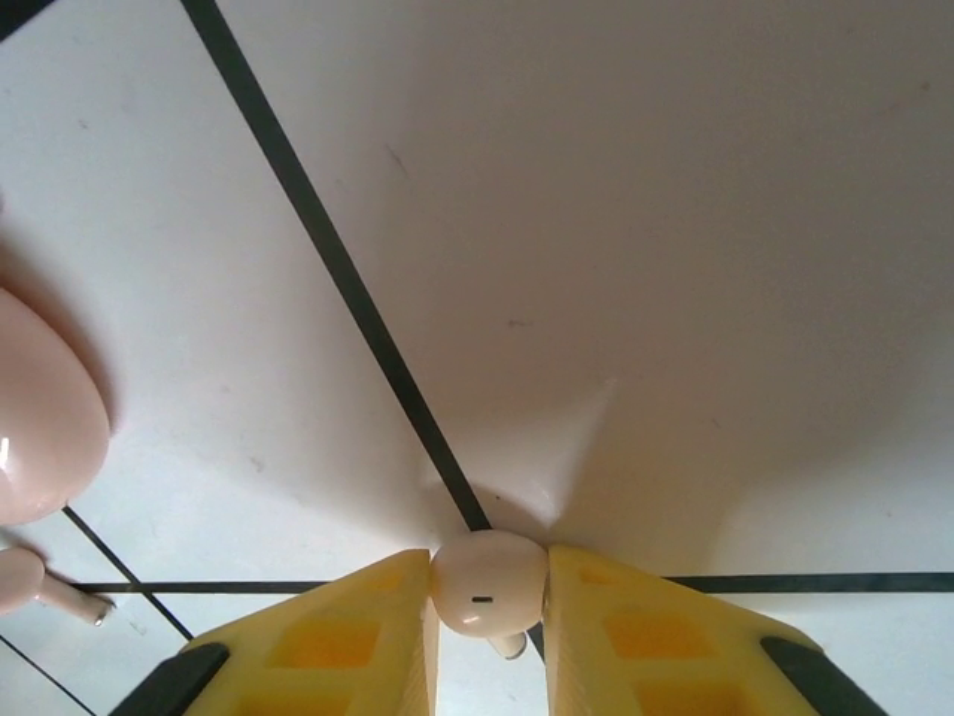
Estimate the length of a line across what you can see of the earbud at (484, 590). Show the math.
Real size ~ 1.8 cm
Endpoints: (462, 633), (514, 535)
Size in pixels = sqrt((514 - 462)**2 + (633 - 535)**2) = 111 px
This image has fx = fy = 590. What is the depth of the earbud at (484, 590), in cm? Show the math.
Distance from the camera = focal length * real size / size in pixels = 590 * 1.8 / 111 = 9.6 cm
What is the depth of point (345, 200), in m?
0.067
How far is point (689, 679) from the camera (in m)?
0.056
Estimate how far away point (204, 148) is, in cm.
6.8
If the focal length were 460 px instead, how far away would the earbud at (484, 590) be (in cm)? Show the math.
Distance from the camera = focal length * real size / size in pixels = 460 * 1.8 / 111 = 7.5 cm
